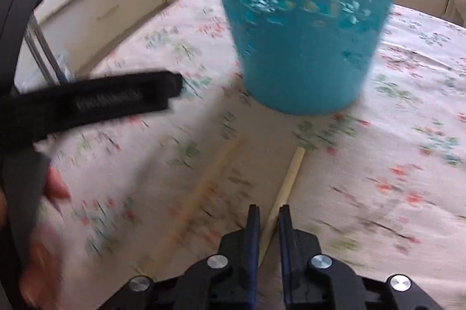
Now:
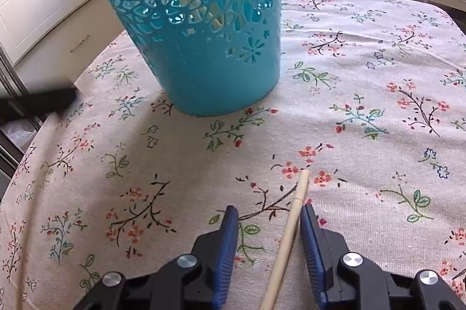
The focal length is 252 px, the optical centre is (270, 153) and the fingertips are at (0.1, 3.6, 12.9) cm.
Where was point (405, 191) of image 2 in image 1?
out of view
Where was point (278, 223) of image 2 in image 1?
[377, 239]
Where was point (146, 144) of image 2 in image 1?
[221, 134]
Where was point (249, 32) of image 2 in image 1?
[366, 39]
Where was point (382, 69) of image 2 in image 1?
[454, 98]
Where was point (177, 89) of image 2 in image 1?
[268, 79]
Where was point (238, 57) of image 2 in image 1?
[351, 62]
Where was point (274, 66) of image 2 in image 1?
[368, 75]
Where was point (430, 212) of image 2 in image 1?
out of view
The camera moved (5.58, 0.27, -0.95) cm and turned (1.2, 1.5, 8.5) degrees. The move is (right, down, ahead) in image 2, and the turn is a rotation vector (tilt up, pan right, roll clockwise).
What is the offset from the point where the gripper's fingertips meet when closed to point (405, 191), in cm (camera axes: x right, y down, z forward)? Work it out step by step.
Same point in image 1: out of view, so can't triangulate
Depth ≈ 12.9 cm
Right of the camera ≈ 7.8 cm
Down from the camera ≈ 2.2 cm
From the fingertips = (right, down, depth) - fingertips = (7.8, 2.2, 12.9) - (0.1, 3.6, 12.9) = (7.7, -1.4, 0.0) cm
Between the fingers? no
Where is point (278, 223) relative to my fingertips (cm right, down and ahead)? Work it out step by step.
Same point in image 1: (377, 239)
Lens distortion: too large to triangulate
Depth ≈ 12.9 cm
Right of the camera = (x - centre x) × depth / focal length = (278 - 270) × 12.9 / 252 = 0.4 cm
Down from the camera = (y - centre y) × depth / focal length = (223 - 153) × 12.9 / 252 = 3.6 cm
From the fingertips = (right, down, depth) - fingertips = (0.4, 3.6, 12.9) - (0.1, 3.6, 12.9) = (0.3, 0.0, 0.0) cm
Between the fingers? yes
